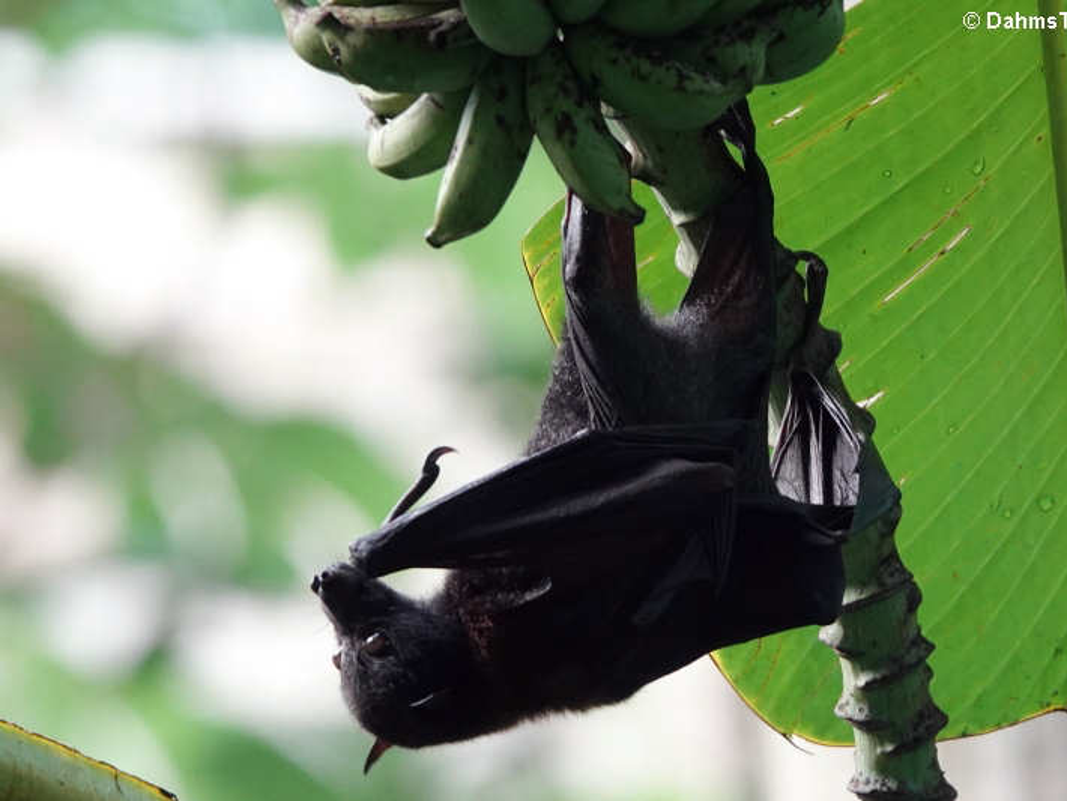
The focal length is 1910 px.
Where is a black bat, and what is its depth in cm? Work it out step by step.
Position in the image: (606, 510)
Edges: (367, 767), (813, 293)
Size in pixels = √((813 − 367)² + (767 − 293)²) = 651 px
Physical size ≈ 26.9 cm
Distance from the camera = focal length × physical size ÷ size in pixels = 1910 × 26.9 ÷ 651 = 78.9 cm
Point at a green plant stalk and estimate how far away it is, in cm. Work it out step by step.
Position in the image: (872, 547)
Edges: (692, 132), (938, 800)
Size in pixels = √((938 − 692)² + (800 − 132)²) = 712 px
Physical size ≈ 28.0 cm
Distance from the camera = focal length × physical size ÷ size in pixels = 1910 × 28.0 ÷ 712 = 75.1 cm
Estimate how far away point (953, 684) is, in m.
0.97
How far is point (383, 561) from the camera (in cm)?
75.8
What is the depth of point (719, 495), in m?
0.77
